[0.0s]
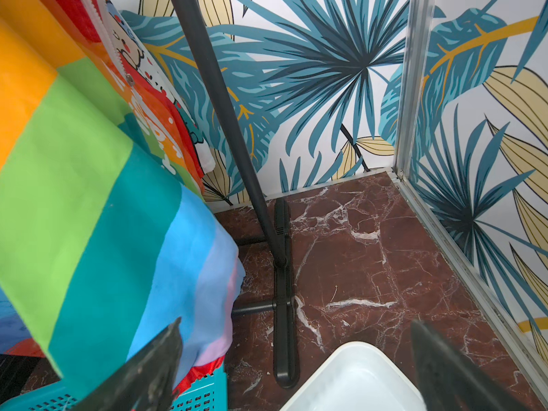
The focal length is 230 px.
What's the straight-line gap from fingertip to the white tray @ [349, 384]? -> 0.346 meters.
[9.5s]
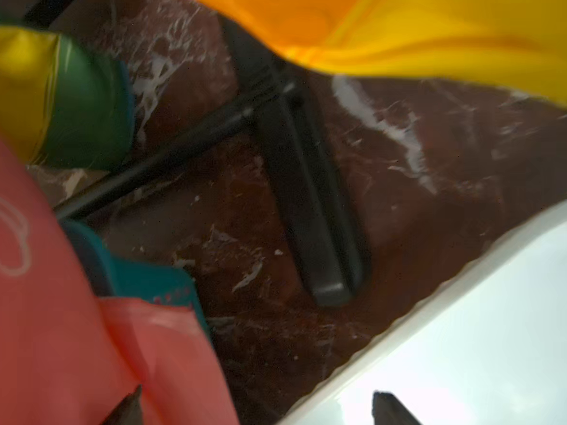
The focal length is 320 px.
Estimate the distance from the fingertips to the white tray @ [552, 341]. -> 0.159 meters.
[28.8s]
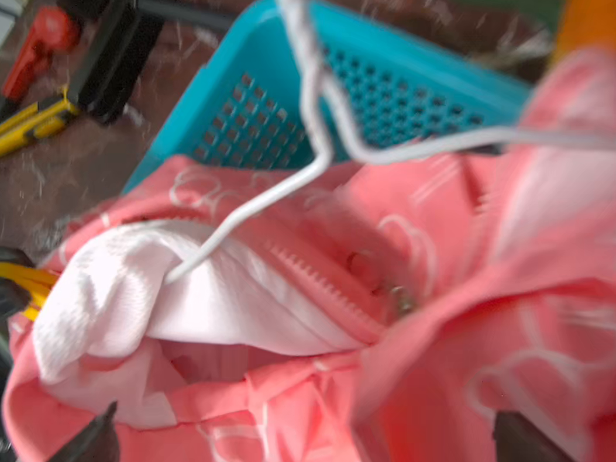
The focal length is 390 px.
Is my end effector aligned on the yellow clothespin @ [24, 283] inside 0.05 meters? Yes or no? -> No.
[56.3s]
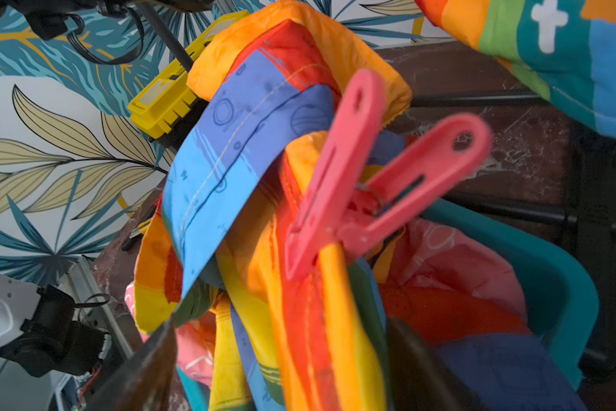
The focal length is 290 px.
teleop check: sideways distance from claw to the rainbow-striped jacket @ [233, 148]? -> 0.025 meters to the left.
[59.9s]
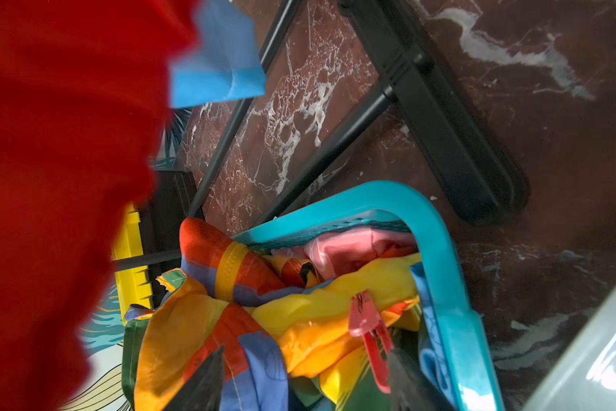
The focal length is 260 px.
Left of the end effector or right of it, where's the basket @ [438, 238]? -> Right.
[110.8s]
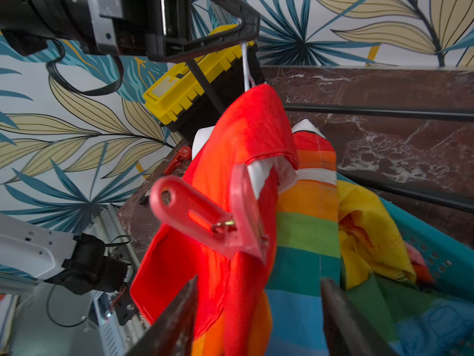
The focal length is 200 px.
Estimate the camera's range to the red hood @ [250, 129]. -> 0.108 meters.
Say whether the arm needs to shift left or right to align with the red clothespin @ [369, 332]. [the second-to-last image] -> Right.
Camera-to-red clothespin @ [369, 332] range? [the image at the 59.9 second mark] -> 0.124 meters.
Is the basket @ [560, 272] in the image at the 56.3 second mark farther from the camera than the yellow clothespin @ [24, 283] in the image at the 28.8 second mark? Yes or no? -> Yes.
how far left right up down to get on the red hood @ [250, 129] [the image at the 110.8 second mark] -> 0.005 meters to the left, 0.060 meters up.
